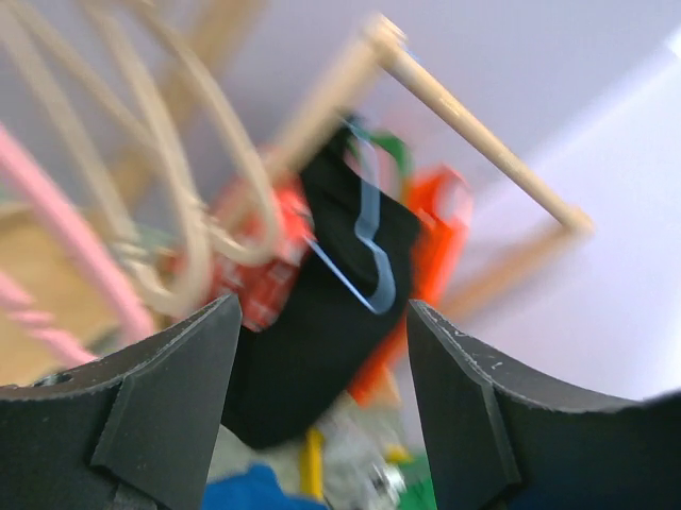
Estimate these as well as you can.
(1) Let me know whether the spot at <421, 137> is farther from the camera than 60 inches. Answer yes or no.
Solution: no
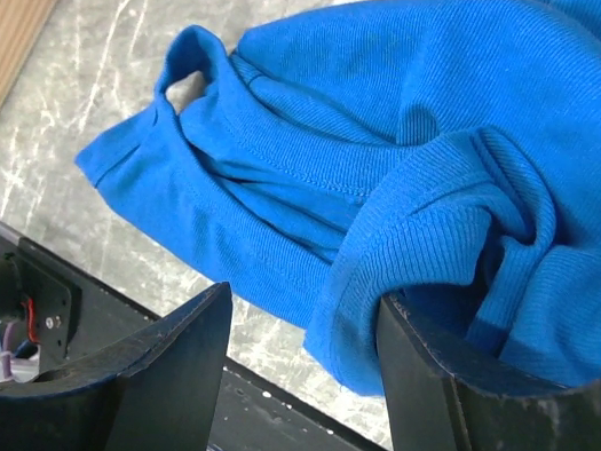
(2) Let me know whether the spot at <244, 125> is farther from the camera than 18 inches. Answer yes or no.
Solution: no
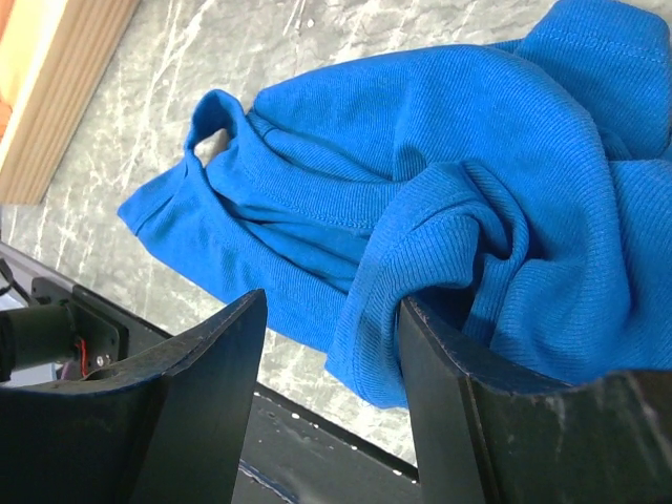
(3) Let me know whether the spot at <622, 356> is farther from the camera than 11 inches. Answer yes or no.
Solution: no
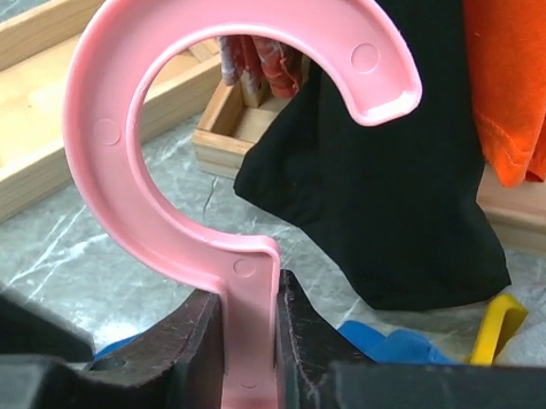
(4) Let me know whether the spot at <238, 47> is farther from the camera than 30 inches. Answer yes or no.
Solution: no
